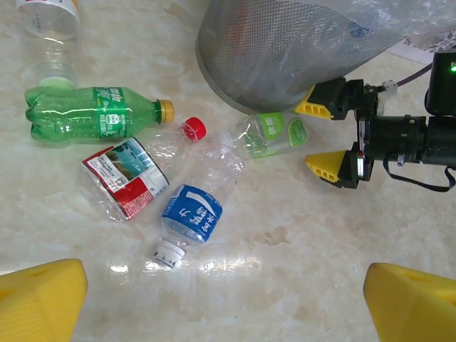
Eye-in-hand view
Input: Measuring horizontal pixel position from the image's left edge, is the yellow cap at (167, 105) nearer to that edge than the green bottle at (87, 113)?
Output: no
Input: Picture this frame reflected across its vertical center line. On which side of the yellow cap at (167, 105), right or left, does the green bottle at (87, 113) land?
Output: right
